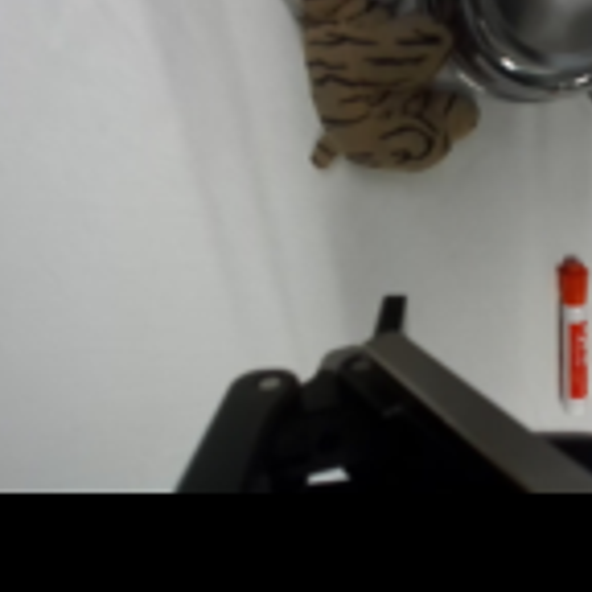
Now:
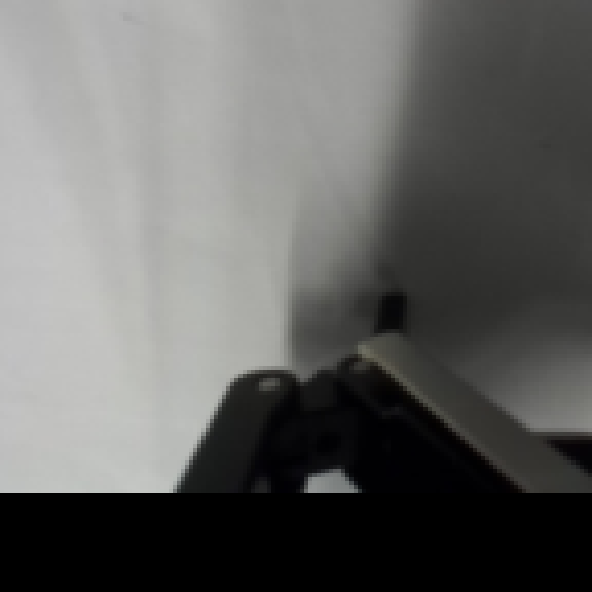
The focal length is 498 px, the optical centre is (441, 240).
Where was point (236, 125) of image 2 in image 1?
[495, 281]
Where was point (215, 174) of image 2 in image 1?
[488, 300]
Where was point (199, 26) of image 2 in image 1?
[479, 253]
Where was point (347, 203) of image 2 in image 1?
[540, 298]
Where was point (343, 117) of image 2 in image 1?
[534, 269]
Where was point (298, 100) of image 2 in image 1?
[517, 268]
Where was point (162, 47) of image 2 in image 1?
[466, 263]
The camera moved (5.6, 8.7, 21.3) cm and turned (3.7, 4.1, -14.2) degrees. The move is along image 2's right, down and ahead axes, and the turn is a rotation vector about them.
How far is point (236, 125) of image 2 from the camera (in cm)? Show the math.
In image 1: (495, 281)
Lens distortion: small
Without the rotation = (495, 281) rotated by (-3.7, -4.1, 14.2) degrees = (444, 321)
Shift in x = 444 − 236 = 208 px
Pixels from centre = 444 − 441 = 3 px
Depth = (focal length × move right − pixels from centre × move ahead) ÷ shift = (498 × 5.6 − 3 × 21.3) ÷ 208 = (2788.8 − 63.9) ÷ 208 = 2724.9 ÷ 208 = 13.1 cm
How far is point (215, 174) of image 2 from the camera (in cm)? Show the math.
In image 1: (488, 300)
Lens distortion: small
Without the rotation = (488, 300) rotated by (-3.7, -4.1, 14.2) degrees = (433, 338)
Shift in x = 433 − 215 = 218 px
Pixels from centre = 433 − 441 = -8 px
Depth = (focal length × move right − pixels from centre × move ahead) ÷ shift = (498 × 5.6 − (-8) × 21.3) ÷ 218 = (2788.8 − (-170.4)) ÷ 218 = 2959.2 ÷ 218 = 13.6 cm
